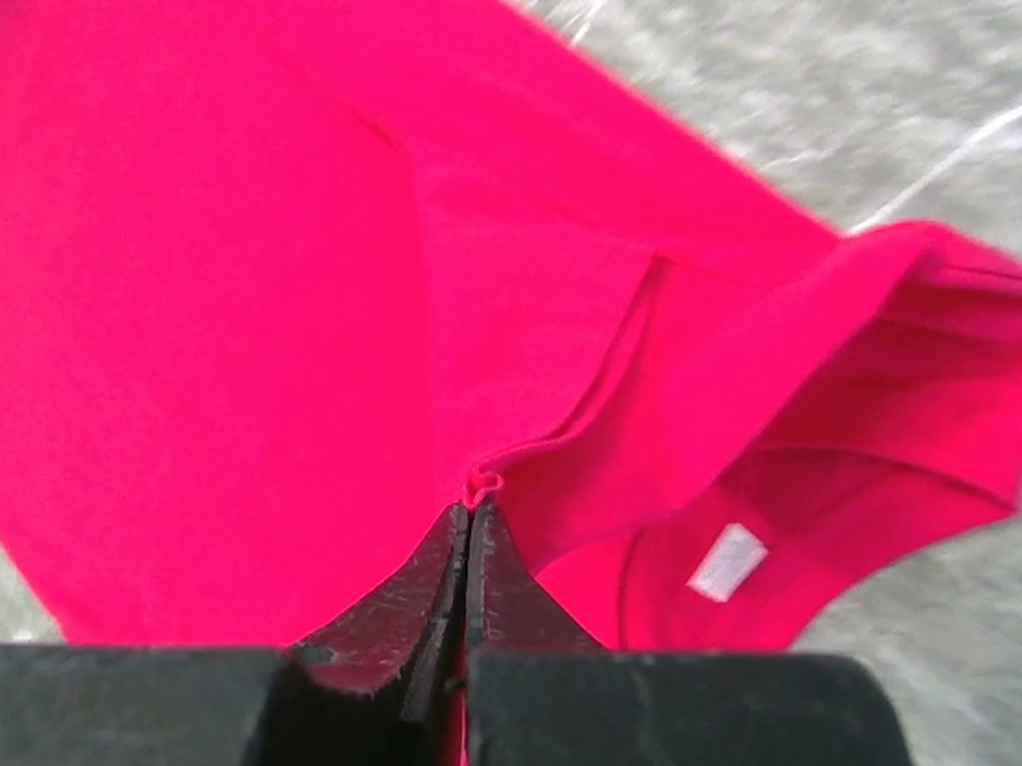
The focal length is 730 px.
Measured along its longest side, the white label seen at 735,555 is about 0.03 m.
From where the picture was taken, the t-shirt seen at 269,278 is about 0.34 m away.
